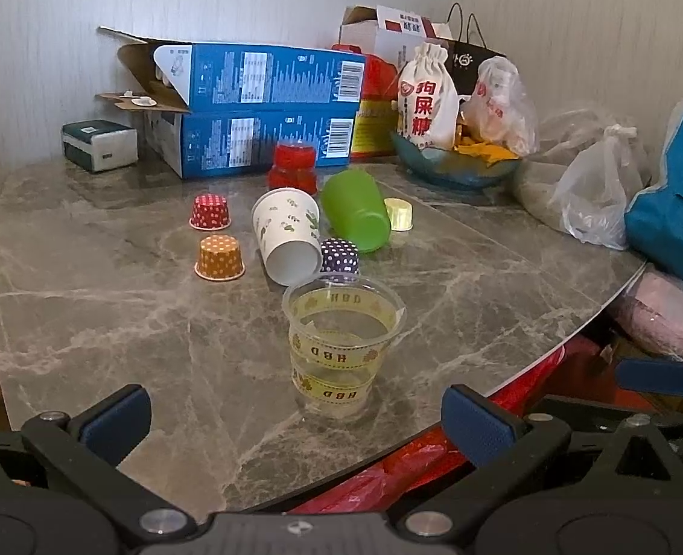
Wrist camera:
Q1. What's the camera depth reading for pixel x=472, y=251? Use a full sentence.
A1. The scene depth at pixel x=472, y=251 is 21.8 in.

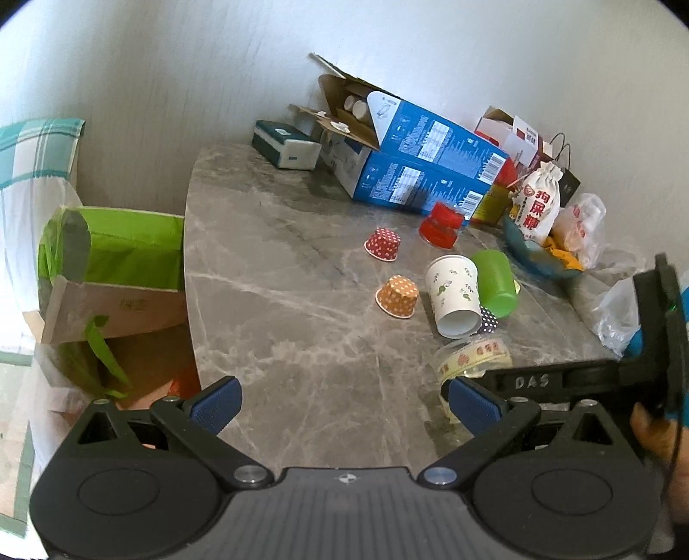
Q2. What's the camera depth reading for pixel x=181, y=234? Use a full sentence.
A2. The scene depth at pixel x=181, y=234 is 16.4 in.

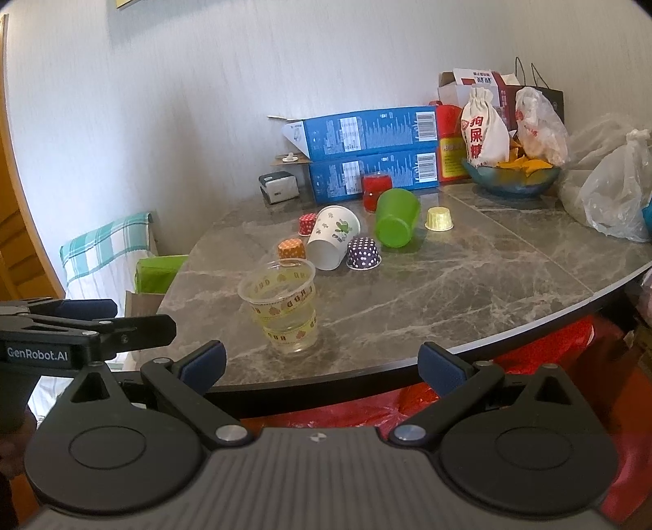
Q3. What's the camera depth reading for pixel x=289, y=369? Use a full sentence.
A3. The scene depth at pixel x=289, y=369 is 11.0 in.

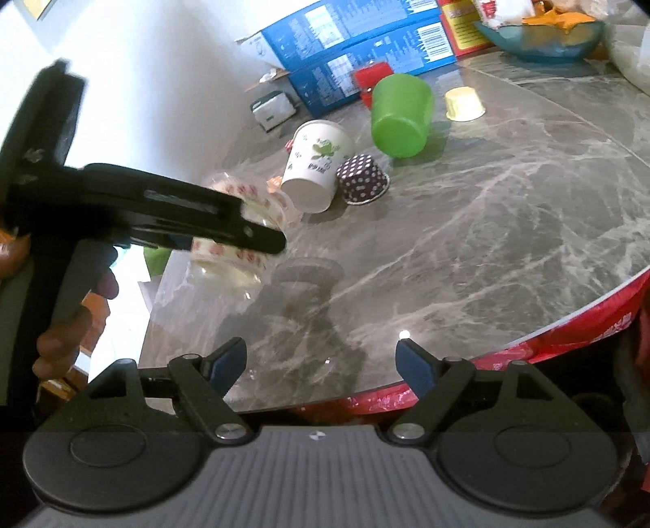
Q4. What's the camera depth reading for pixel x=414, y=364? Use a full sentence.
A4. The scene depth at pixel x=414, y=364 is 4.1 in.

